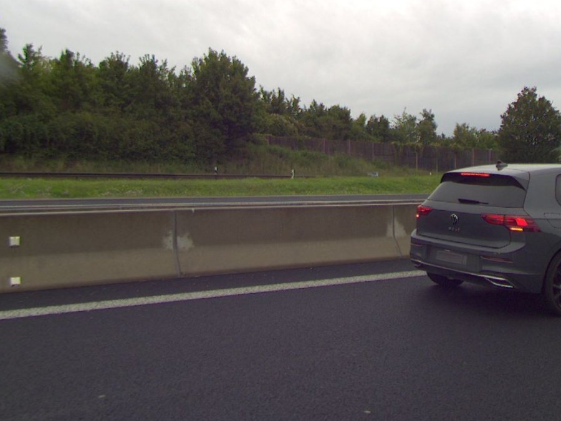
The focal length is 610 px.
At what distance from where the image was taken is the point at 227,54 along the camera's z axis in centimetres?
5875

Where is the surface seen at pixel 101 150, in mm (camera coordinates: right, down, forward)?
(-14515, -4762, 49750)

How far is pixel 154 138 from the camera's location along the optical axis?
5263 cm

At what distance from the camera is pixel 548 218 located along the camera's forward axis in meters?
5.89

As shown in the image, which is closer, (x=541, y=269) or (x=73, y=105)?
(x=541, y=269)

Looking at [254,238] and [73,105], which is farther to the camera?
[73,105]

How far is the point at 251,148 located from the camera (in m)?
62.3

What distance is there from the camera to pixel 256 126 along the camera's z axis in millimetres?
68993

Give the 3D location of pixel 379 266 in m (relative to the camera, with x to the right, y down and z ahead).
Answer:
(0.98, 0.52, 6.16)

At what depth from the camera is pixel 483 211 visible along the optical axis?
5.66 meters

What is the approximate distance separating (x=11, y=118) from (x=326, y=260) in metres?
42.4

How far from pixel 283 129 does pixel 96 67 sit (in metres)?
23.3

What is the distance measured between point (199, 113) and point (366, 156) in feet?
89.9

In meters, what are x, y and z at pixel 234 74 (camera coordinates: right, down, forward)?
(-4.33, -12.32, 56.96)

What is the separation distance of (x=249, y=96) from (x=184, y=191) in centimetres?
3539

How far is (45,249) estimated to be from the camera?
22.7 ft

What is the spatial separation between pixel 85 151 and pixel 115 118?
172 inches

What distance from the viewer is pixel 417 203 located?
19.8 ft

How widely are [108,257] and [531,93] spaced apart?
53.6 m

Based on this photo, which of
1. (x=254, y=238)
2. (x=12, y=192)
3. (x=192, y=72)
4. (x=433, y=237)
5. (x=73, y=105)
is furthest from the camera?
(x=192, y=72)

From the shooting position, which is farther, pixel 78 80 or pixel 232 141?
pixel 232 141

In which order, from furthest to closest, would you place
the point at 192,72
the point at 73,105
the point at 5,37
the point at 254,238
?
the point at 192,72 → the point at 73,105 → the point at 5,37 → the point at 254,238

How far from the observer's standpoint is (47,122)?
1832 inches
